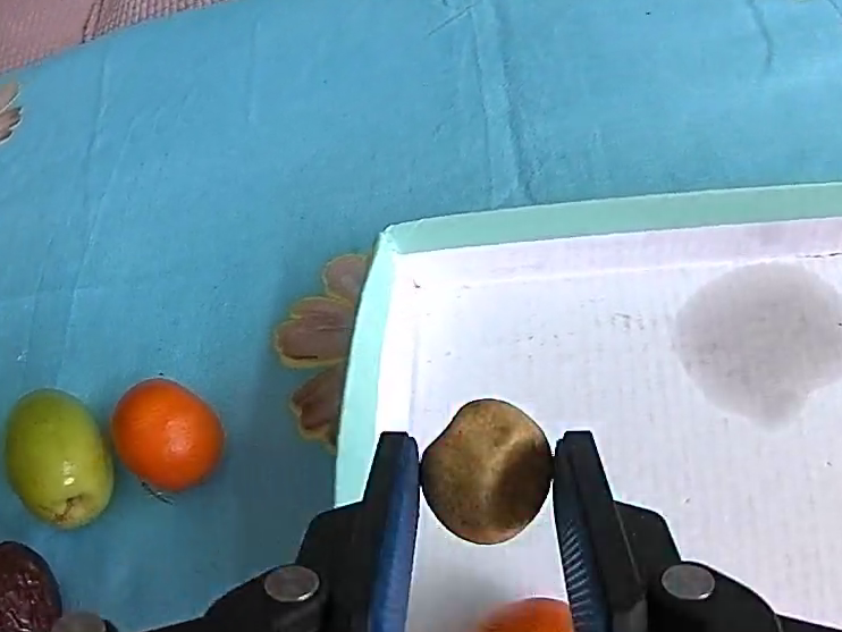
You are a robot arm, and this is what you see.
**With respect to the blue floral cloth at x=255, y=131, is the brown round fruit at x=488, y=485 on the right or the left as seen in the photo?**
right

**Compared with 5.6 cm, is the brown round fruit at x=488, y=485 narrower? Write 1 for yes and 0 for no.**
1

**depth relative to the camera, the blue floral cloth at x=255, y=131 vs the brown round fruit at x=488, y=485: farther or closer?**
farther

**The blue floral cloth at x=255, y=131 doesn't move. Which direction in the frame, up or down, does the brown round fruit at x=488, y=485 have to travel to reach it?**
up

